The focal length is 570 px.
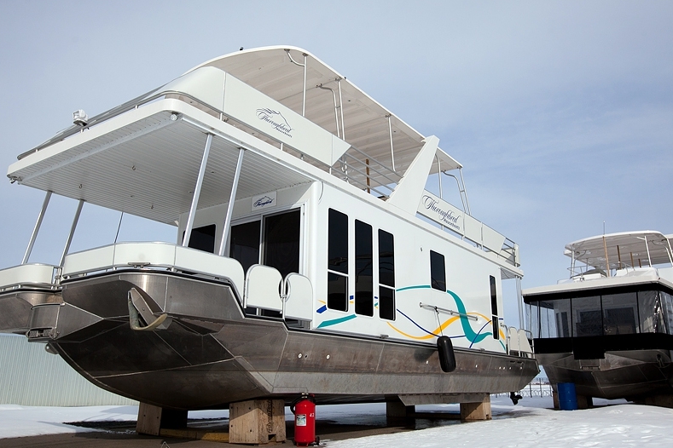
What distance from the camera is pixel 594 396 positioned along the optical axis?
57.0ft

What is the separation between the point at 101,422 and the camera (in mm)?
12259

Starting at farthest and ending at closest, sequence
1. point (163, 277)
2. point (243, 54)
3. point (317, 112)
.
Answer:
point (317, 112) → point (243, 54) → point (163, 277)

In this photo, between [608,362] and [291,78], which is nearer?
[291,78]

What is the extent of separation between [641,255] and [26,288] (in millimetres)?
22840

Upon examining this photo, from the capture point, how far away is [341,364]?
8.21m

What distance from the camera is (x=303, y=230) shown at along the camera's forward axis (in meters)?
8.28

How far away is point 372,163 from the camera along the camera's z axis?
1424 cm

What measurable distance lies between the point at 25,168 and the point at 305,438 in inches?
210

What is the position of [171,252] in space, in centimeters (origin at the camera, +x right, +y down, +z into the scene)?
(-176, 30, 614)

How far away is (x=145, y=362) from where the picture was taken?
717 cm

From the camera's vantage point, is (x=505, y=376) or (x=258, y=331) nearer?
(x=258, y=331)

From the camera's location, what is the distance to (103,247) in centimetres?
630

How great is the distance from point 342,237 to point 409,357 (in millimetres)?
2506

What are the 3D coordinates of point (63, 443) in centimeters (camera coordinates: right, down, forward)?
(-363, 292, 766)

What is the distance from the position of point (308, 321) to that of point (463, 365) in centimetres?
484

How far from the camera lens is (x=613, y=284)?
57.8ft

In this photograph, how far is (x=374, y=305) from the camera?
9.07m

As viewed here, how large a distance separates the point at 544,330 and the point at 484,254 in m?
6.57

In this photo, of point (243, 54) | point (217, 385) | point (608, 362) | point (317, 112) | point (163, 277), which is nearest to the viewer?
point (163, 277)

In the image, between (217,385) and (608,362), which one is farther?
(608,362)

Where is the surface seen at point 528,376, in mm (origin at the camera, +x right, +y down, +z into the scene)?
(4908, 3893, 14618)

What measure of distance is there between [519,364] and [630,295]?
581 cm
